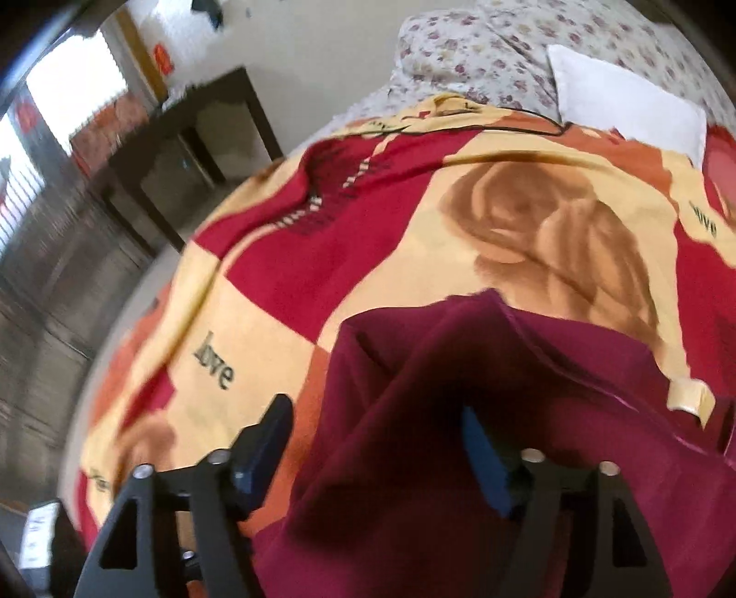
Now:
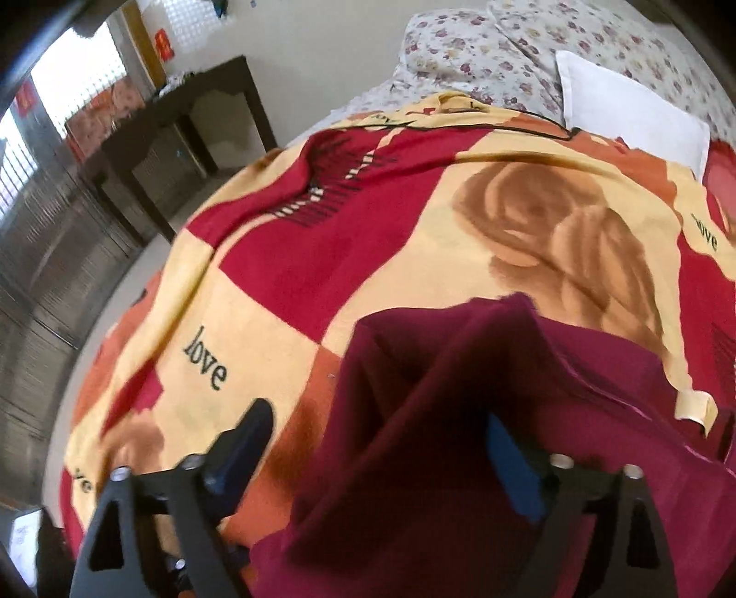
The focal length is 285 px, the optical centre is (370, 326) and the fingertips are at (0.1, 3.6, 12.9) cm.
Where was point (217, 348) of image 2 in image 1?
[224, 351]
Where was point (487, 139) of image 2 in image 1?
[476, 140]
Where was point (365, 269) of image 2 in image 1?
[358, 273]
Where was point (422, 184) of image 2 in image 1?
[414, 188]
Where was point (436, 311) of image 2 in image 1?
[415, 309]
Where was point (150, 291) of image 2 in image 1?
[162, 301]
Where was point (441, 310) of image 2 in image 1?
[420, 308]
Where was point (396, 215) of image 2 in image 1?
[390, 221]
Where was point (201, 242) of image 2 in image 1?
[208, 254]
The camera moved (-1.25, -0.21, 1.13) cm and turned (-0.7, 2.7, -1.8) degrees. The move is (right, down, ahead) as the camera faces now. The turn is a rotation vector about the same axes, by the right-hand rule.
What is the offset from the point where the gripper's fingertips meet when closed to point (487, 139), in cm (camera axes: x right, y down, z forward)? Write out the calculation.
In image 1: (476, 140)
Lens distortion: too large to triangulate
Depth by eye ≈ 20.3 cm
Right of the camera ≈ 10.7 cm
Down from the camera ≈ -17.1 cm
From the fingertips = (right, down, depth) - fingertips = (10.7, -17.1, 20.3) - (0.1, 3.6, 12.9) = (10.6, -20.7, 7.4) cm
Between the fingers? no
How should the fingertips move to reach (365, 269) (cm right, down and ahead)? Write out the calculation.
In image 1: (358, 273)
Lens distortion: small
Without the rotation = (358, 273) rotated by (0.7, -2.7, 1.8) degrees = (346, 269)
Disparity in x = 346 - 365 = -19 px
Pixels from centre = 346 - 370 = -24 px
Depth = (focal length × move right - pixels from centre × move ahead) / disparity = (285 × (-1.25) - (-24) × 1.13) / (-19) = (-356.25 - (-27.12)) / (-19) = -329.13 / (-19) = 17.3 cm
Right of the camera = (x - centre x) × depth / focal length = (365 - 370) × 17.3 / 285 = -0.3 cm
Down from the camera = (y - centre y) × depth / focal length = (269 - 326) × 17.3 / 285 = -3.5 cm
From the fingertips = (right, down, depth) - fingertips = (-0.3, -3.5, 17.3) - (0.1, 3.6, 12.9) = (-0.4, -7.1, 4.4) cm
Between the fingers? no
